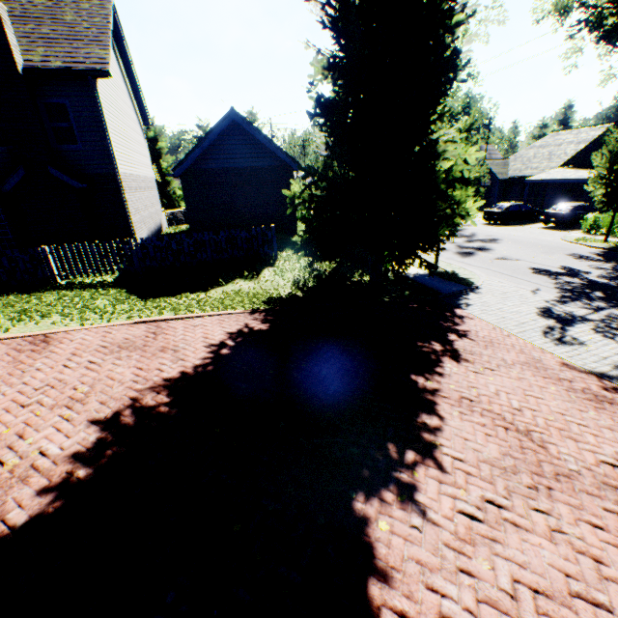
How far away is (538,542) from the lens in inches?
133

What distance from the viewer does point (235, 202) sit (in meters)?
14.6

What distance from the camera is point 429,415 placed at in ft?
17.3

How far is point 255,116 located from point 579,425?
135ft

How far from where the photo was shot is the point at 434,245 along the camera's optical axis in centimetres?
916

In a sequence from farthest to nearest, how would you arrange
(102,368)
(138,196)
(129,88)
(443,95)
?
(129,88), (138,196), (443,95), (102,368)

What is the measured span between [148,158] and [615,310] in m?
25.1

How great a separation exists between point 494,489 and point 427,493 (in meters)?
0.93

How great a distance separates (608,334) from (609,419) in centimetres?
411

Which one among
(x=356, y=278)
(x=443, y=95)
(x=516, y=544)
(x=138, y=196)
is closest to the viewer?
(x=516, y=544)

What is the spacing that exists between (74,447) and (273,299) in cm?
696

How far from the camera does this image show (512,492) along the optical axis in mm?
3945

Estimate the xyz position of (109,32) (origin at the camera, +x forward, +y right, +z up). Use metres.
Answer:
(12.84, -8.29, 11.50)

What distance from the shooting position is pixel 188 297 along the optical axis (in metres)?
10.4

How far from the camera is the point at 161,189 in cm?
3653

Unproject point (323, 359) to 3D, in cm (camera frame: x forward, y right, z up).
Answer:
(682, 31, -112)

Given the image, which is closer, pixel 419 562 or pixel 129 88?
pixel 419 562

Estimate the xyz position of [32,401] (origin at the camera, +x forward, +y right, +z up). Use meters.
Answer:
(5.20, -4.65, -1.55)

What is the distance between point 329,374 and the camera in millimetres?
6293

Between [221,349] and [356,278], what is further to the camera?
[356,278]

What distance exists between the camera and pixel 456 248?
61.5 feet

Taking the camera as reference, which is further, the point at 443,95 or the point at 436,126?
the point at 436,126

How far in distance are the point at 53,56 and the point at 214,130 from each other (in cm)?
600
